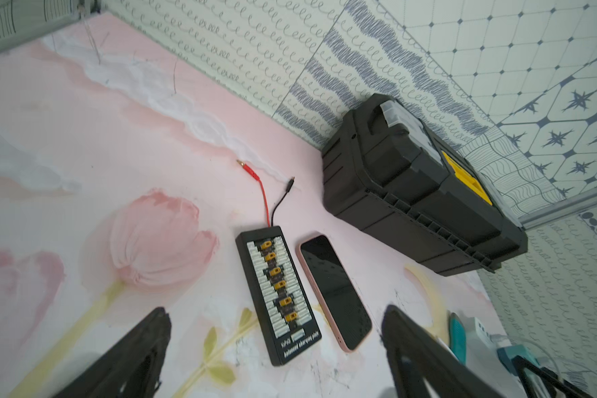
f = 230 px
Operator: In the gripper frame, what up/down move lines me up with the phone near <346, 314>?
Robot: down: 0.207 m
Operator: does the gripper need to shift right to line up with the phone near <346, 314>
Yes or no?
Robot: yes
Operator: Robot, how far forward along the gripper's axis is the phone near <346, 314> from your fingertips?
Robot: roughly 0.153 m
